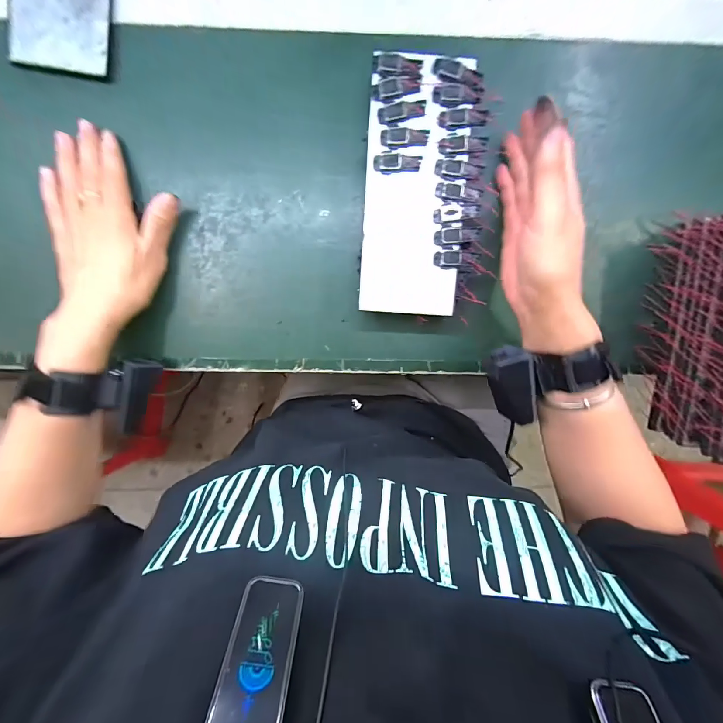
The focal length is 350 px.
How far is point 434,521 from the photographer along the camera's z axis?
0.729 ft

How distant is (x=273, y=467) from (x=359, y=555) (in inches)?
3.16

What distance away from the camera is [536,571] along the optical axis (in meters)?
0.193

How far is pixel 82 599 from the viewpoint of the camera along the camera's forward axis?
0.667 ft

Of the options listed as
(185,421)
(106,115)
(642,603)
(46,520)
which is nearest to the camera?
(642,603)

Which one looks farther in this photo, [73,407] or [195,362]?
[195,362]

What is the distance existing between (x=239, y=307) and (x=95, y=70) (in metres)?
0.226

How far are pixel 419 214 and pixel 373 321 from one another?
4.07 inches

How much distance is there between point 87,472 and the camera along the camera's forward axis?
305mm

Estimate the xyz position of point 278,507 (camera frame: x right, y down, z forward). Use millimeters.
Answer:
(-49, 86, 205)

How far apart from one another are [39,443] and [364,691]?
28.5cm

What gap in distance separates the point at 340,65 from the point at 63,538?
0.447 meters

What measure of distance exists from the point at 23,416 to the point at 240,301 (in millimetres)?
183

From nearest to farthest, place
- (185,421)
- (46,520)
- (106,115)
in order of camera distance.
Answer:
1. (46,520)
2. (106,115)
3. (185,421)

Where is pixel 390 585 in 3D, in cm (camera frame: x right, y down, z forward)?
(1.5, 11.5, 17.9)

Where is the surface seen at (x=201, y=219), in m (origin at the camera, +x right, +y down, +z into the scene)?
(-0.147, -0.130, 0.318)

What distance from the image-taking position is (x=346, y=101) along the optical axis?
336mm

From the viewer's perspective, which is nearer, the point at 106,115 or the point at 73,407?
the point at 73,407

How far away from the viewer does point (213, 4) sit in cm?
29.9

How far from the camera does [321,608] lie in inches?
6.61

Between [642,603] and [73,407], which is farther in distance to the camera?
[73,407]

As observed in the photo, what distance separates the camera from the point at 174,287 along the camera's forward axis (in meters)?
0.328

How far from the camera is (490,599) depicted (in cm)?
18.4
